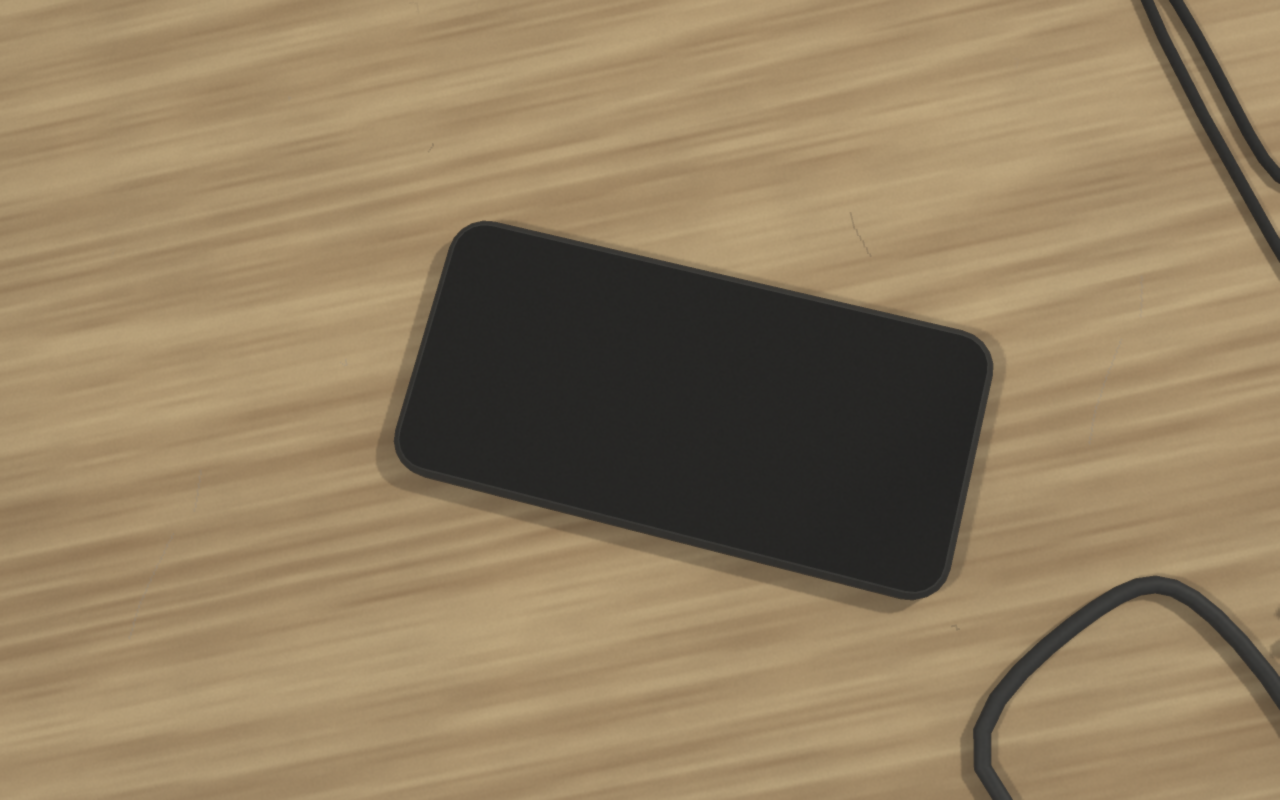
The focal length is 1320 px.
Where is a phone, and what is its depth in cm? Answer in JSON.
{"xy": [698, 408], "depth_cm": 36.4}
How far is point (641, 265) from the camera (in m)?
0.373
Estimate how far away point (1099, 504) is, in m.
0.360
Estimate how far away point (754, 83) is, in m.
0.389
